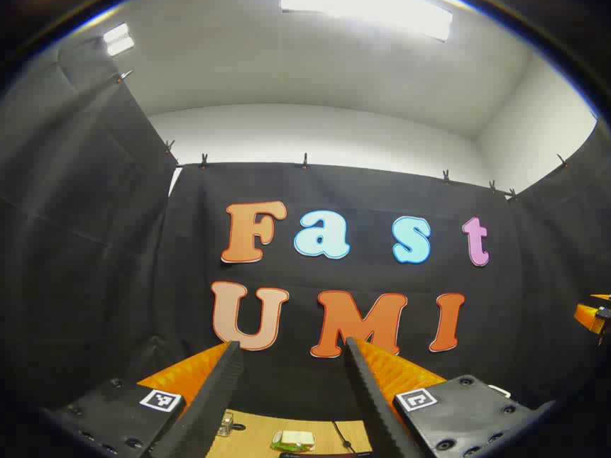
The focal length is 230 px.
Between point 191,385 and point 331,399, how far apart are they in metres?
0.850

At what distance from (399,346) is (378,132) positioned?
2.413 metres

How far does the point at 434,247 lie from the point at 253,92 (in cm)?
277.6

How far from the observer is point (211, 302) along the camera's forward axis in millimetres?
784

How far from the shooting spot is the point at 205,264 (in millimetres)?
856

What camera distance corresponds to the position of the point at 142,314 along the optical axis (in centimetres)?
63.7

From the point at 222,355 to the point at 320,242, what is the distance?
77.5 centimetres

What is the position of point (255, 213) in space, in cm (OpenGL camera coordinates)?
(-21.5, 8.0, -95.7)

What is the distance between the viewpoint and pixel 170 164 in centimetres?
102.9

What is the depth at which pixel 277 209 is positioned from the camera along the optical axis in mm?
960

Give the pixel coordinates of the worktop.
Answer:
(245, 456)

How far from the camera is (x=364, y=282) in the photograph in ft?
2.583

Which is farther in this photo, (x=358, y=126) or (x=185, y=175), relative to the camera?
(x=358, y=126)

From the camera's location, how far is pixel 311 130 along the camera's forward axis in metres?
2.262

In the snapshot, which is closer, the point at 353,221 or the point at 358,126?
the point at 353,221

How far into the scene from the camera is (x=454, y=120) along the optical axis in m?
2.104

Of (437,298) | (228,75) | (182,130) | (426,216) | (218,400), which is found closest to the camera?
(218,400)

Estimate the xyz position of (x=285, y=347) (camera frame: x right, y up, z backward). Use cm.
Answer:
(-6.4, -48.3, -70.0)
